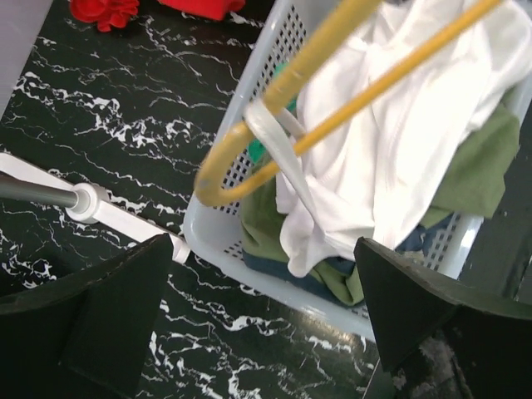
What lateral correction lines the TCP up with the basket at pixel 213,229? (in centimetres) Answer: The side-to-side move that centers the gripper on the basket at pixel 213,229 is 6.0 cm left.
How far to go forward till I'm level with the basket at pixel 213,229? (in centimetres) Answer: The along-axis distance from the fingertips to the basket at pixel 213,229 works out to 13.2 cm.
